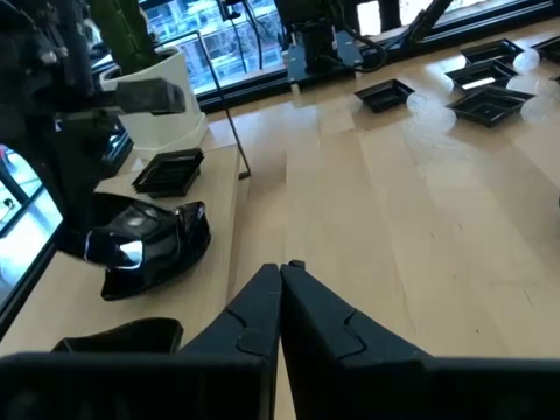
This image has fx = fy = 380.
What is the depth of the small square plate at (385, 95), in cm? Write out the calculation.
Physical size: about 6.5 cm
Edges: (365, 103), (408, 86)
Size in the image = sqrt((408 - 365)^2 + (103 - 86)^2) = 46 px
Distance from the camera = focal length * physical size / size in the image = 380 * 6.5 / 46 = 53.7 cm
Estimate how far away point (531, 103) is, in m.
0.426
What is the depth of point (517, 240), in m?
0.290
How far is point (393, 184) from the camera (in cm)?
38.9
